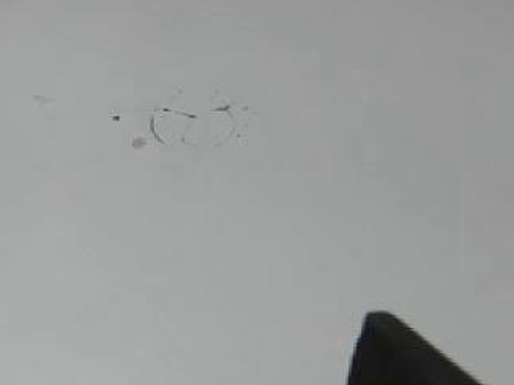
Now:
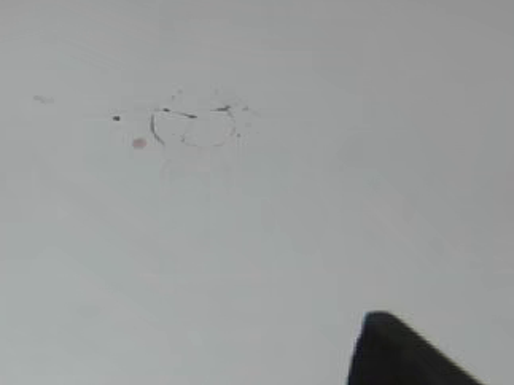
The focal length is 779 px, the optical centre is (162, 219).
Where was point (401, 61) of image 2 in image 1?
[401, 59]
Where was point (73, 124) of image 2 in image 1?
[73, 124]
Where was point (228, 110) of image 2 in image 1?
[228, 110]
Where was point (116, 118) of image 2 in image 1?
[116, 118]
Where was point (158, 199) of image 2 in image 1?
[157, 198]
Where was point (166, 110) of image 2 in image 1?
[166, 110]
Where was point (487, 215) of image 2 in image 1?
[487, 214]
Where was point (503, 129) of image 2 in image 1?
[503, 128]
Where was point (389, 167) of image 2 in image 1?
[388, 166]
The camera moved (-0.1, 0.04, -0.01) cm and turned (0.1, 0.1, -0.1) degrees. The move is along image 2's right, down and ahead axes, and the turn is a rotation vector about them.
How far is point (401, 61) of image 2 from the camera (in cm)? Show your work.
In image 1: (401, 59)
Lens distortion: small
Without the rotation = (401, 59) rotated by (-0.1, -0.1, 0.1) degrees = (400, 61)
Parallax in x = 400 - 401 = -1 px, too small to triangulate
Depth by eye ≈ 45.8 cm
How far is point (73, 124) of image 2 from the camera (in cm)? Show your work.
In image 1: (73, 124)
Lens distortion: small
Without the rotation = (73, 124) rotated by (-0.1, -0.1, 0.1) degrees = (72, 125)
Parallax in x = 72 - 73 = -1 px, too small to triangulate
Depth by eye ≈ 45.3 cm
